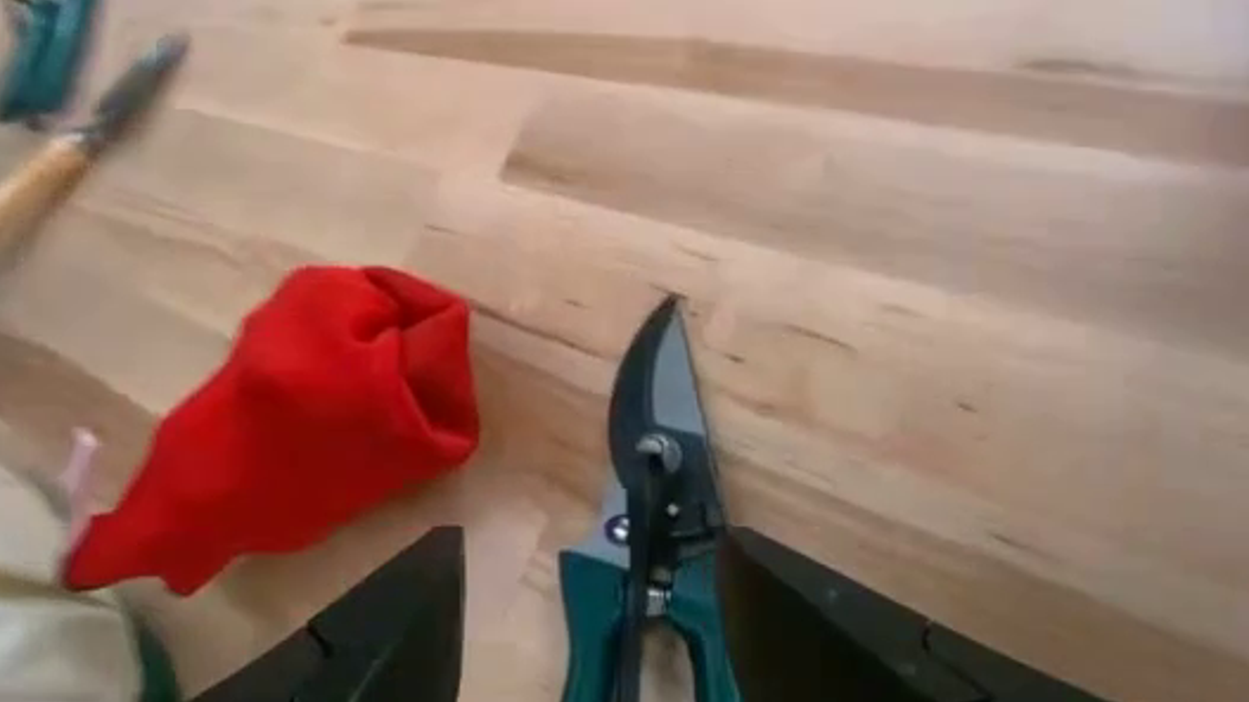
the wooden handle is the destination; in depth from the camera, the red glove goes farther
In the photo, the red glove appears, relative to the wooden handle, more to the right.
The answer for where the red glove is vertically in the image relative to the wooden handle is down.
